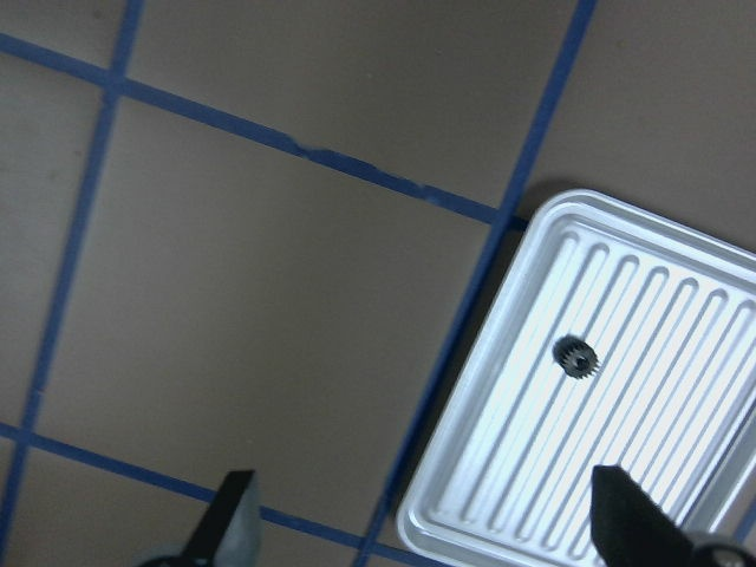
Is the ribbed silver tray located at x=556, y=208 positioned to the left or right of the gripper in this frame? right
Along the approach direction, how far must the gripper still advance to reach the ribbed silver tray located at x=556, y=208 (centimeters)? approx. 17.9 cm
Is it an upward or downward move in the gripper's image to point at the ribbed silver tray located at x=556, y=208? up
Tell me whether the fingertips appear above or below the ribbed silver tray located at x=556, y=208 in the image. below
